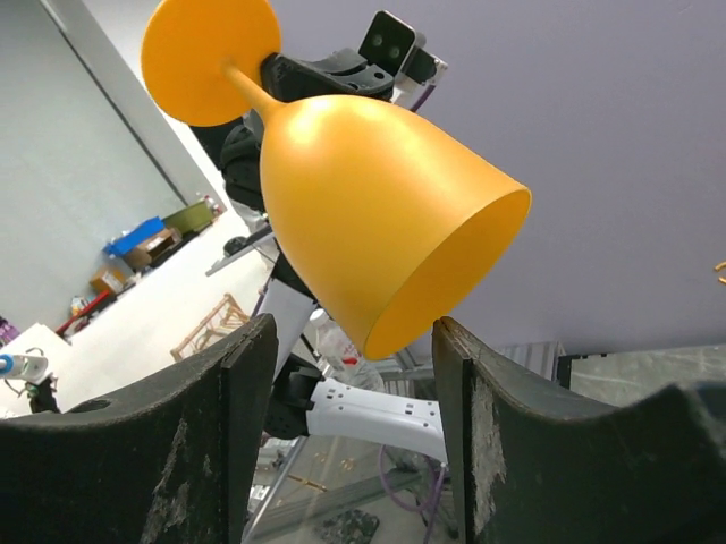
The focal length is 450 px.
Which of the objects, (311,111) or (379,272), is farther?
(311,111)

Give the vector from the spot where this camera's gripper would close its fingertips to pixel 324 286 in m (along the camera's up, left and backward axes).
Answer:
(0.011, 0.012, 0.000)

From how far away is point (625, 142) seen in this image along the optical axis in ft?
1.86

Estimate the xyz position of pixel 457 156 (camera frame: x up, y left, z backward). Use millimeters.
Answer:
(37, -28, -146)

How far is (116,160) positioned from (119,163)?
1.17 inches

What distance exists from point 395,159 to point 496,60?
1.673 feet

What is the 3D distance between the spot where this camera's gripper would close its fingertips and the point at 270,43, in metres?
0.16

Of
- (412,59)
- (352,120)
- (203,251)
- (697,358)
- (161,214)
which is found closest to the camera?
(352,120)

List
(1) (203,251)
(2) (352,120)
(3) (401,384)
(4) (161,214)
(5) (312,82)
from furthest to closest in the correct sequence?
(4) (161,214) > (1) (203,251) > (3) (401,384) > (5) (312,82) > (2) (352,120)

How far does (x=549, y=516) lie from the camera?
6.1 cm

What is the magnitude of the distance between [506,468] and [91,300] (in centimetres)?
309.0

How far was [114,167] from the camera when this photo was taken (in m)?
2.99

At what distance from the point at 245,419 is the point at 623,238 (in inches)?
26.11

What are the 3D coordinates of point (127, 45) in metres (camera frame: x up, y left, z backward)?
(1.485, 1.624, -2.936)

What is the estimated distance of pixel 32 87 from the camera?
8.776 feet

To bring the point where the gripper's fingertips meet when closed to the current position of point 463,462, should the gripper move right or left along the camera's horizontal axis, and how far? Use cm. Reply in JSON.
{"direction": "right", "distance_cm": 2.4}

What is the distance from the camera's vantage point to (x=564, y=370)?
741 millimetres

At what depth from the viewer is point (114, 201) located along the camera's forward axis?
293.2 cm

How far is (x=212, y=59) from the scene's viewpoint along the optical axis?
0.21 m

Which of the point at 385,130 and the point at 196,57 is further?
the point at 196,57

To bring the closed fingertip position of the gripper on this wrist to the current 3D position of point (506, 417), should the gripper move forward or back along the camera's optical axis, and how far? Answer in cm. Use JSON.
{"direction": "back", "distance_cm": 7.9}

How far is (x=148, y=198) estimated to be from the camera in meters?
3.15

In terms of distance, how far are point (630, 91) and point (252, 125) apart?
0.47 metres

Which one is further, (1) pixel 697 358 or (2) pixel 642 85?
(1) pixel 697 358

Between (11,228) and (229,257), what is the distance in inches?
84.37

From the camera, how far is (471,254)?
0.552ft

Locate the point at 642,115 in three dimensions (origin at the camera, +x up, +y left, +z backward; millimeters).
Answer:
(189, -333, -542)
